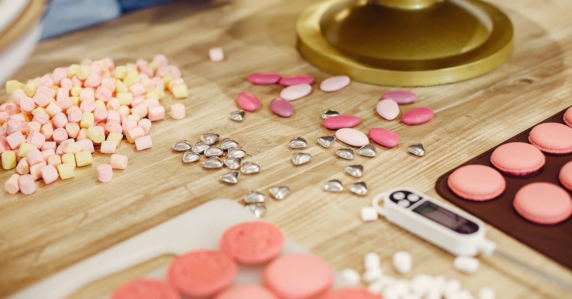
Q1. If you stretched a string from the round pink cookie at column 202, row 273 straight to the spot at column 272, row 47, how long would it be, in centimeters? A rough figure will do. Digits only.
A1. 37

Q2. What depth would a depth sensor at the camera report for the magenta oval candy at column 400, row 97, in centimeters? A rough figure will do. Digits only.
A2. 66

Q3. In this picture, how far from the camera is the digital thermometer, in centimeters? A rough figure will do. Digits only.
A3. 51

Q4. How far into the scene is the round pink cookie at column 202, row 273, counting from the camera, in centimeters? A rough figure will do. Digits only.
A4. 48

Q5. Camera-to-thermometer display screen range, in centimeters? A rough figure will do. Digits only.
A5. 51

Q6. Let me know the depth of the pink macaron at column 476, row 182. Measure in centimeters. A rough figure will do. Digits only.
A6. 54

Q7. If I'm looking through this camera, how far away is the spot at column 443, row 108, in centimeters? A rough figure will do. Digits only.
A7. 66

Q8. Give me the range from the camera to the spot at column 321, row 218. Measure in centimeters. A rough figure will do. Digits only.
A8. 54

